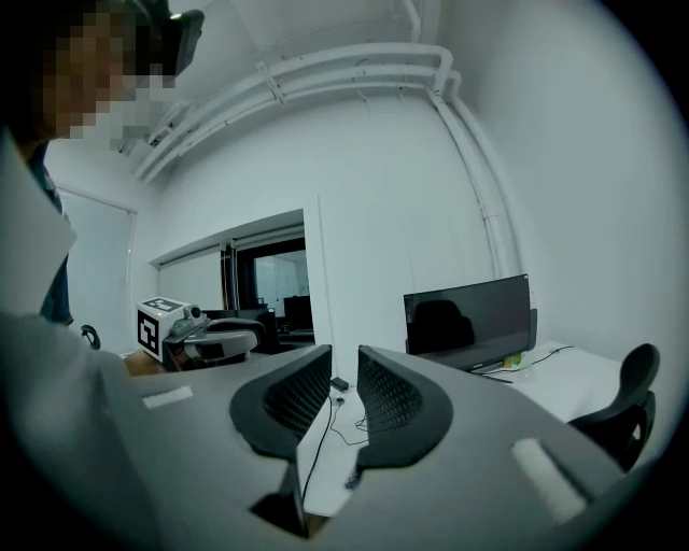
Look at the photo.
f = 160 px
[request] Which of these is closer to the viewer: the point at (268, 206) or the point at (382, 376)?
[a] the point at (268, 206) [b] the point at (382, 376)
[reply] [b] the point at (382, 376)
[request] Quick one: depth of the point at (383, 376)?
[a] 4.6 centimeters [b] 14.9 centimeters [c] 26.9 centimeters [d] 8.3 centimeters
[reply] [d] 8.3 centimeters
[request] The point at (394, 130) or the point at (205, 221): which one is nearer the camera?
[a] the point at (205, 221) [b] the point at (394, 130)
[reply] [b] the point at (394, 130)
[request] closer one? the point at (230, 192) / the point at (455, 255)
[a] the point at (455, 255) [b] the point at (230, 192)
[reply] [a] the point at (455, 255)
